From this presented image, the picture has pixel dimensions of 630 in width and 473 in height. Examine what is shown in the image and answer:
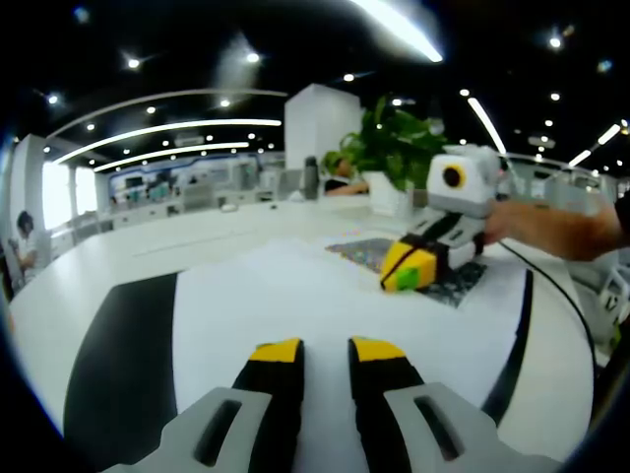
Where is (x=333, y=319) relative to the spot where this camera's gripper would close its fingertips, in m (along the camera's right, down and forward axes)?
(0.009, 0.009, 0.027)

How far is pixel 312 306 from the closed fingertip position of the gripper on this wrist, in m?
0.04

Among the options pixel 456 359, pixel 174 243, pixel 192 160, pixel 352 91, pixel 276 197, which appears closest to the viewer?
pixel 456 359

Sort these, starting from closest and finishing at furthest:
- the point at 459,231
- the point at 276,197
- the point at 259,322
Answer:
the point at 259,322 → the point at 459,231 → the point at 276,197

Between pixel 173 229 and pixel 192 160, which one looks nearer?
pixel 173 229

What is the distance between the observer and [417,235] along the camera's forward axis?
0.20 m

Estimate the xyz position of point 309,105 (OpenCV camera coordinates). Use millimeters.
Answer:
(-234, -2181, 2874)

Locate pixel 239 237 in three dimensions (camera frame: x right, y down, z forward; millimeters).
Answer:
(-169, -7, 397)

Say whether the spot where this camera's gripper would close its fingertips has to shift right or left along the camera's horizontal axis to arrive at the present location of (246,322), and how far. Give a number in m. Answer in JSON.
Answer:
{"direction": "left", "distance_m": 0.058}

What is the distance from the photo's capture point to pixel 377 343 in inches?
3.99

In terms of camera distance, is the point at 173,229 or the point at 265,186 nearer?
the point at 173,229

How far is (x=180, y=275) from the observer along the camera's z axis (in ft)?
0.74

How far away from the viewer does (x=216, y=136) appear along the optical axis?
4.37 meters

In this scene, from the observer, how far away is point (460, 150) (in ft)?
1.65

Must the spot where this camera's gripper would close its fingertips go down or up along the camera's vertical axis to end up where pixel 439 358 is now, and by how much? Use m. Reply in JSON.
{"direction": "down", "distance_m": 0.021}

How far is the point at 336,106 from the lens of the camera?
117.50 inches

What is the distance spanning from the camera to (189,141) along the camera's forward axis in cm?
408.6

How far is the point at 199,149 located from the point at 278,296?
5.67m

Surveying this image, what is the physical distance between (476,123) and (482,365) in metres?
4.90

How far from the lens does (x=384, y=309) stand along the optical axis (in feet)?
0.52

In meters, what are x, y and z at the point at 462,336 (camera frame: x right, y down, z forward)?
(0.097, 0.067, 0.113)

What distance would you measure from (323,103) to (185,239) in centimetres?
331.3

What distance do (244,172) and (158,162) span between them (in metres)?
3.16

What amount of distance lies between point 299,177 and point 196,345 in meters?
2.88

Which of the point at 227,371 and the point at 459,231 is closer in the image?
the point at 227,371

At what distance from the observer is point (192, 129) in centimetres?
399.8

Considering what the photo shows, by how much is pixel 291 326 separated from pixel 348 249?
0.17 m
